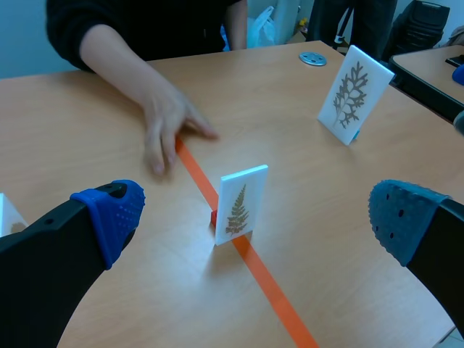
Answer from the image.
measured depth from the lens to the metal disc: 73.1 centimetres
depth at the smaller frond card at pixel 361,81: 46.1 centimetres
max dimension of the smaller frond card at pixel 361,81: 14.0 centimetres
